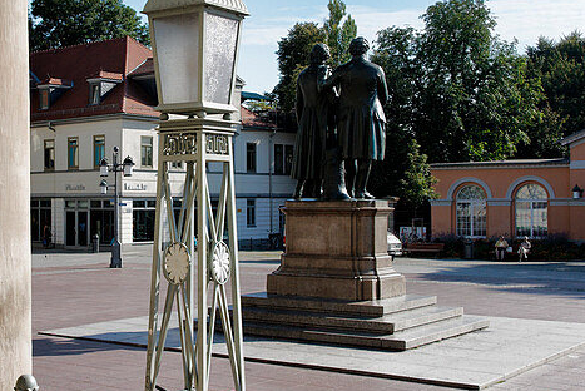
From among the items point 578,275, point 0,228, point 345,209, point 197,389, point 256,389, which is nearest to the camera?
point 0,228

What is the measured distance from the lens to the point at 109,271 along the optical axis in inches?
1193

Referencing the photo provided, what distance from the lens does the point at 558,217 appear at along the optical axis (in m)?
43.0

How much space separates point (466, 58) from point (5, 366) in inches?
2062

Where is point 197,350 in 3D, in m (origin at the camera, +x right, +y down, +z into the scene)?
(-0.53, 0.86, 5.32)

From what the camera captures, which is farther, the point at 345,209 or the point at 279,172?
the point at 279,172

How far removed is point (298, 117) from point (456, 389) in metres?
6.31

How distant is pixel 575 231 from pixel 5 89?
4096 centimetres

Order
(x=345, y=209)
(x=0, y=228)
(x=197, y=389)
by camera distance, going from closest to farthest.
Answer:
(x=0, y=228) → (x=197, y=389) → (x=345, y=209)

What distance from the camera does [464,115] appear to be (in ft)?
179

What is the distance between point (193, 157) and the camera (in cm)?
533

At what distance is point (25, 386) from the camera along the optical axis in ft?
12.0

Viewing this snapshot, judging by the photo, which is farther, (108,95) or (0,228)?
(108,95)

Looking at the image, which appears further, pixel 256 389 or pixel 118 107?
pixel 118 107

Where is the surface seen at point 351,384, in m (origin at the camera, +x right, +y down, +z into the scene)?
(0.62, 2.08, 10.88)

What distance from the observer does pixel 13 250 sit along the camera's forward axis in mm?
3869

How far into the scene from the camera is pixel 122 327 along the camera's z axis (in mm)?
15359

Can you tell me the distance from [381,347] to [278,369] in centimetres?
190

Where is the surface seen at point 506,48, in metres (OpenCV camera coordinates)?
(12.02, -8.42, 55.85)

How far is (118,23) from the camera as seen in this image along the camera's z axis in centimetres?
5892

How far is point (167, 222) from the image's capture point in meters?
5.82

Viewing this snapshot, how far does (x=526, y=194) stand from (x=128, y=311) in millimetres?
28714

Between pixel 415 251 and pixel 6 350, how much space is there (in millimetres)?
38943
